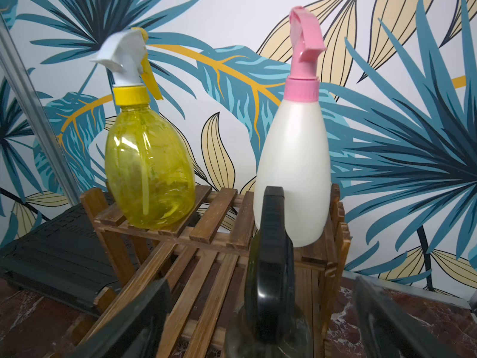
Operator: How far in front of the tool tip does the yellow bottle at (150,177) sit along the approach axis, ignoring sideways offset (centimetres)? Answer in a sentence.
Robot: The fingertips would draw even with the yellow bottle after a forward move of 12.0cm.
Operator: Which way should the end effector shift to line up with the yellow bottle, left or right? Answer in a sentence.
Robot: To center on the yellow bottle, the arm must translate left.
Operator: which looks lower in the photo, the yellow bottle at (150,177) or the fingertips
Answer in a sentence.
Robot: In the photo, the fingertips appear lower than the yellow bottle at (150,177).
